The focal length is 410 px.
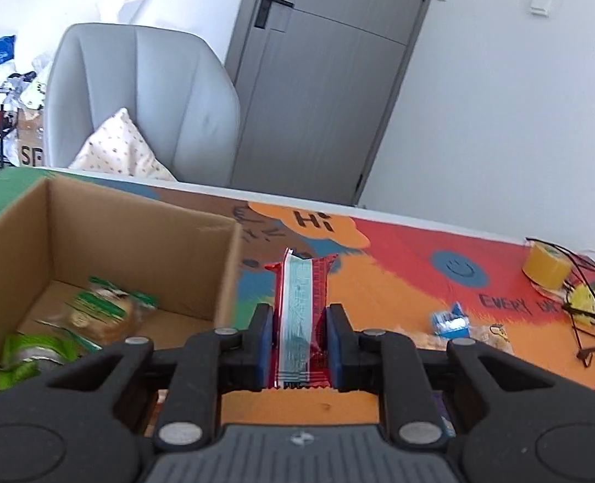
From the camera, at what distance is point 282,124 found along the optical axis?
1.82 meters

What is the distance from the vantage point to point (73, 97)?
0.64 meters

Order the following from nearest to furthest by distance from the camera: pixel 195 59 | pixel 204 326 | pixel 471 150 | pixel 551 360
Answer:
pixel 204 326, pixel 551 360, pixel 195 59, pixel 471 150

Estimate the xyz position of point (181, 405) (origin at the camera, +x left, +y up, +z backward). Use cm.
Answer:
(2.2, -3.1, -7.0)

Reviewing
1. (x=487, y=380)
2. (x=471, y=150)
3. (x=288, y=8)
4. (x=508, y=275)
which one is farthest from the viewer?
(x=288, y=8)

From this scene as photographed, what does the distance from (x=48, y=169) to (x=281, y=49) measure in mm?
1432

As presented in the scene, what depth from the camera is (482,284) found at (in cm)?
49.4

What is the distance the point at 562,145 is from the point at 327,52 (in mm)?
1124

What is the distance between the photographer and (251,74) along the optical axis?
1669 mm

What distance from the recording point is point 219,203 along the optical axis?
0.48 m

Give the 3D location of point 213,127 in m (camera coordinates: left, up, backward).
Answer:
(0.182, 0.246, -0.854)

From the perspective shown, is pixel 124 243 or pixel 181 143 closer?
pixel 124 243

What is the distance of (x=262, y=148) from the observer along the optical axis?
6.140 feet

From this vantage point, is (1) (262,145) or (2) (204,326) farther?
(1) (262,145)

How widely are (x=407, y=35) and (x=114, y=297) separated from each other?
1849 millimetres

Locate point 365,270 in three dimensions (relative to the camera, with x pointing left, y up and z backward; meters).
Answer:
(-0.075, -0.033, -0.447)

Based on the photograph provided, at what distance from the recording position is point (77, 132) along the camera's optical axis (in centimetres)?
65.6

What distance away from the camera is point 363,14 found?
62.94 inches

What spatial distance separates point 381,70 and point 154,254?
5.776 feet

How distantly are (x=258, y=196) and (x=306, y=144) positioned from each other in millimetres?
1432

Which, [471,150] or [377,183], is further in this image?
[377,183]

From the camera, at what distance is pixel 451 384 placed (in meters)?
0.09

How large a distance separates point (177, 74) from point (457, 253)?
0.67 metres
